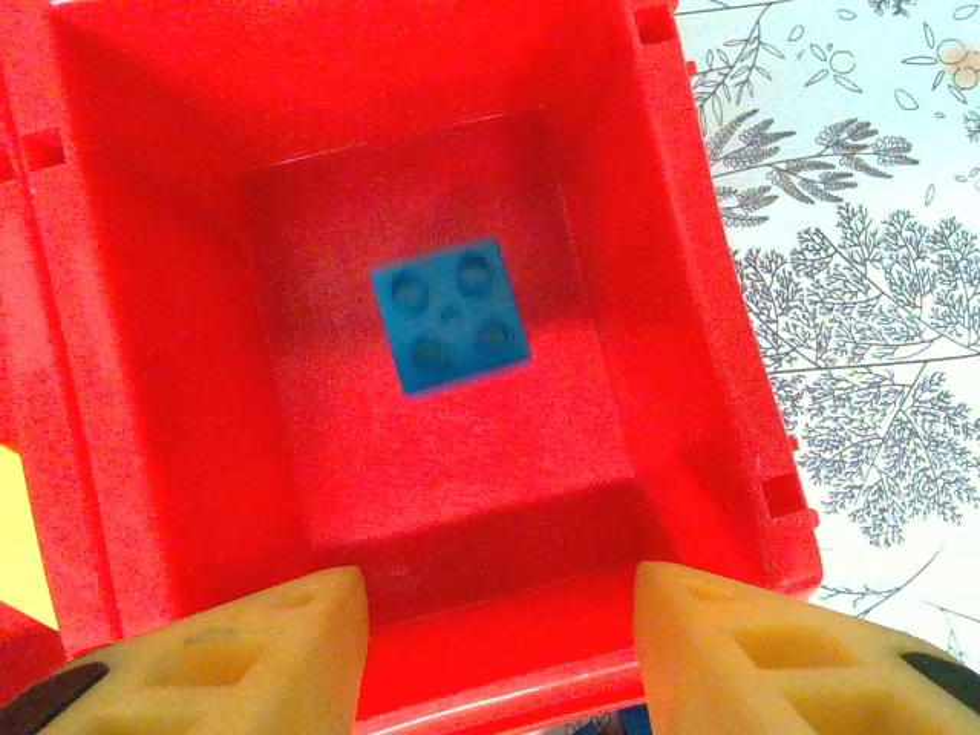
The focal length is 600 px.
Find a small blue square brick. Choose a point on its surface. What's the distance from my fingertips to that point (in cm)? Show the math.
Where the fingertips would meet: at (502, 594), depth ~ 9.3 cm
Small blue square brick: at (450, 317), depth ~ 14.1 cm
Forward = object depth - fingertip depth = 14.1 - 9.3 = 4.8 cm
Right of the fingertips ~ -1.1 cm
Down from the fingertips ~ -4.7 cm
Distance = sqrt(forward**2 + right**2 + down**2) = sqrt(4.8**2 + (-1.1)**2 + (-4.7)**2) = 6.8 cm
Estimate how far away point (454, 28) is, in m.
0.133
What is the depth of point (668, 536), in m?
0.162
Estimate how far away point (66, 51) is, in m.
0.106
